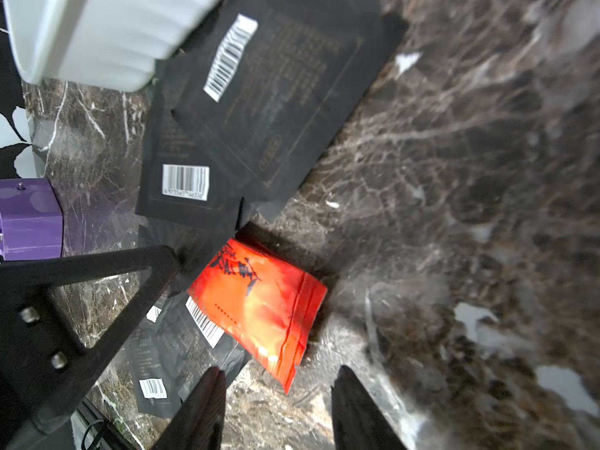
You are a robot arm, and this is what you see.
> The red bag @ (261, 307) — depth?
From the viewpoint of this photo, the red bag @ (261, 307) is 4.5 inches away.
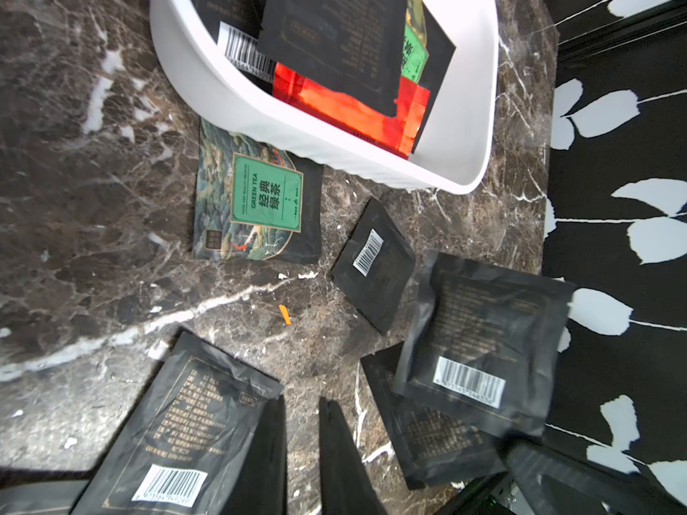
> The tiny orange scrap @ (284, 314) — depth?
From the viewpoint of this photo, the tiny orange scrap @ (284, 314) is 7.6 inches away.
